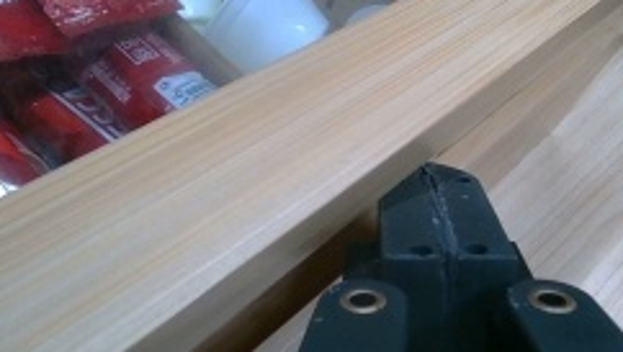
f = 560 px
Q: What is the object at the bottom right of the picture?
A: It is the robot's or hand-held device's gripper.
Q: How far from the camera would you say the spot at (x=271, y=201) is (centimetres)? Just the number.
A: 7.5
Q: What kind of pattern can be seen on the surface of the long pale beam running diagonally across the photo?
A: It has a streaky wood-grain pattern running along its length.
Q: What's the range from the camera to the point at (x=338, y=129) (centimetres)? Just the number.
A: 8.4
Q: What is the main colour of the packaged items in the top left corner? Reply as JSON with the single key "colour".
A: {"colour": "red"}
Q: Report the depth value at the spot at (x=155, y=75). In centimetres, please. Just the number.
A: 12.3
